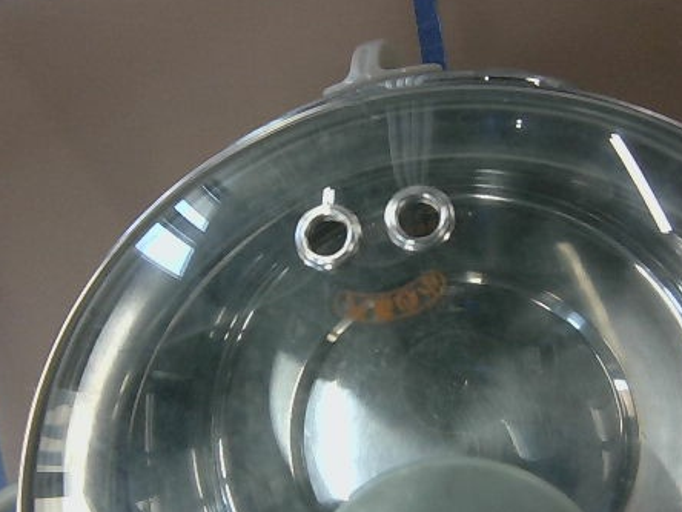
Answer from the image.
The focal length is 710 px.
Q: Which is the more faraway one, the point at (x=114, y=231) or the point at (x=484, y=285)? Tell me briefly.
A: Probably the point at (x=114, y=231).
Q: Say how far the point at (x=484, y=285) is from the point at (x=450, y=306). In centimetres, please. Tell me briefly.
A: Around 1.6 cm.
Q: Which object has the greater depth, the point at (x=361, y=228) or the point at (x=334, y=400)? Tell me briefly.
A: The point at (x=334, y=400) is deeper.
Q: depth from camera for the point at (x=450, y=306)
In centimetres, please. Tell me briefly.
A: The camera is 28.0 cm from the point at (x=450, y=306).
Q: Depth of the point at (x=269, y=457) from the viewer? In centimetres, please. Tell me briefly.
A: That's 29.0 cm.
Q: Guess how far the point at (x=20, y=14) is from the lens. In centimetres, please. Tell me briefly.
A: Around 33.4 cm.
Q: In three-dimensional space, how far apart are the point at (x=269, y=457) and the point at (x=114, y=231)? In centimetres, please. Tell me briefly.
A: ~12.7 cm
